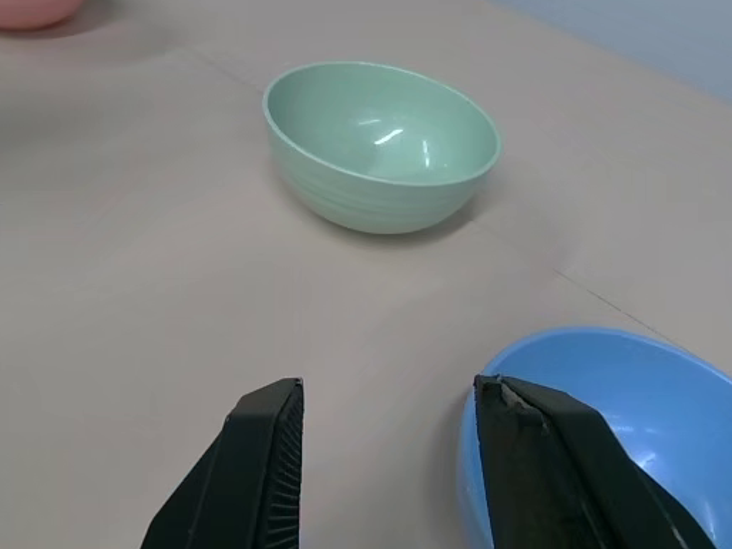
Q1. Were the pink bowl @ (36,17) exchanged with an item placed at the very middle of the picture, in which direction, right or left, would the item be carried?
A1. left

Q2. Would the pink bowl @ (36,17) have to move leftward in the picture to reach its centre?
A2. no

